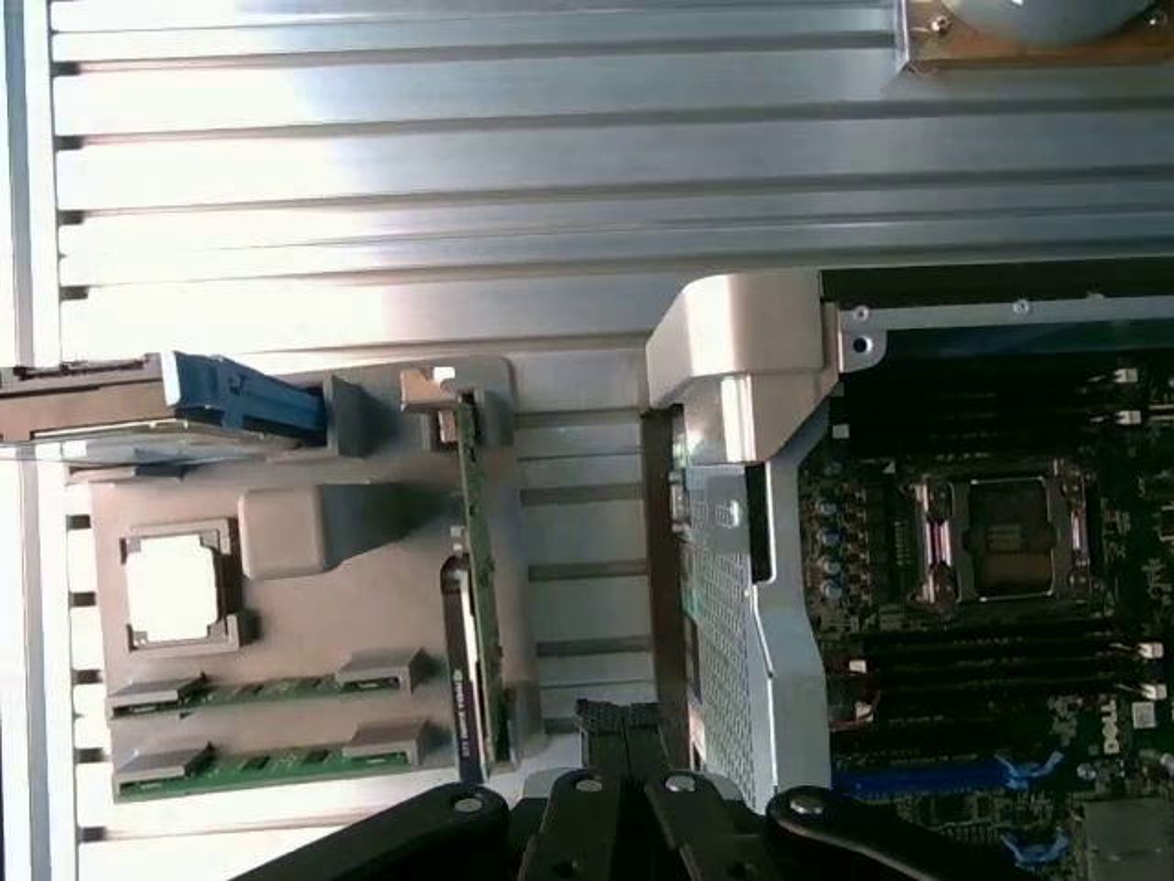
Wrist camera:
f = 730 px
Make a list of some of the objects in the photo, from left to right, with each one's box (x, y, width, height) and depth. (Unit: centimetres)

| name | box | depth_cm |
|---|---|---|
| green RAM stick | [114, 721, 317, 79] | 33.9 |
| green expansion card | [116, 747, 297, 53] | 34.4 |
| green expansion card | [455, 402, 51, 354] | 30.6 |
| black motherboard | [800, 352, 374, 529] | 36.2 |
| brown mounting plate | [899, 0, 275, 73] | 38.8 |

